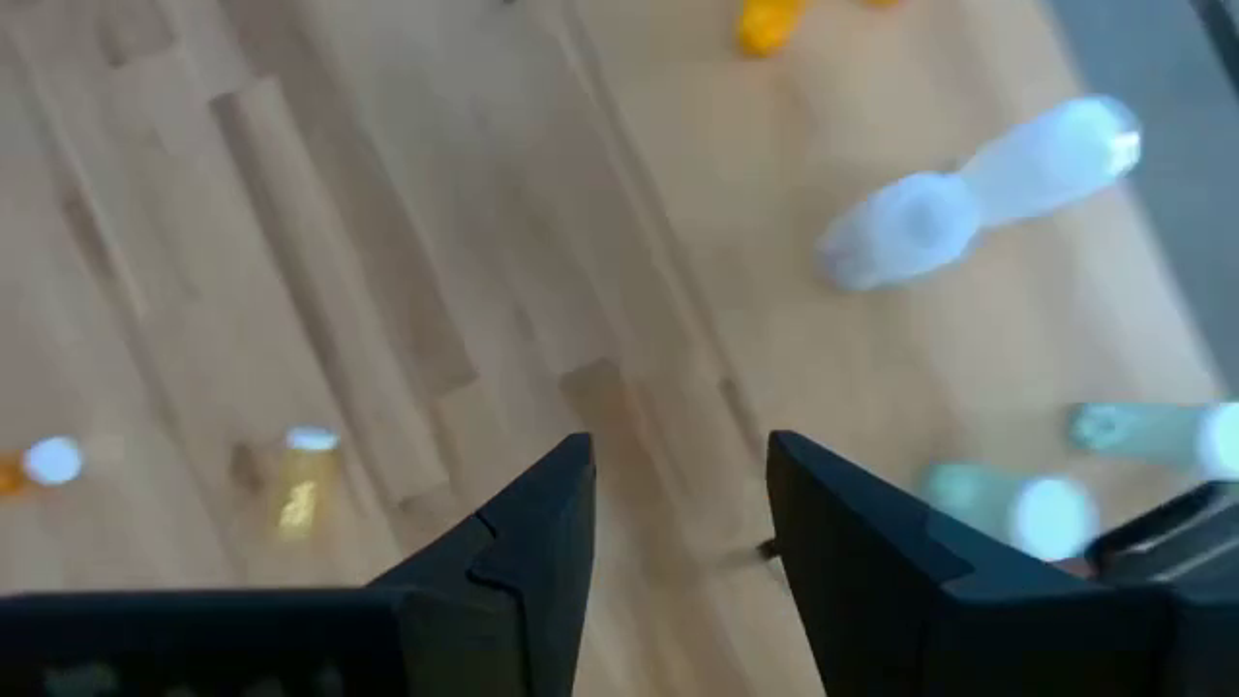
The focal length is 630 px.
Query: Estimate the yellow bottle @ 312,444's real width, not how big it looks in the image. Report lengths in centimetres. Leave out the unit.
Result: 2.9
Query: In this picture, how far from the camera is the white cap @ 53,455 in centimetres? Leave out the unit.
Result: 35.6
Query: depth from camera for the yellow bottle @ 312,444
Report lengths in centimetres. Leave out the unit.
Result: 36.6
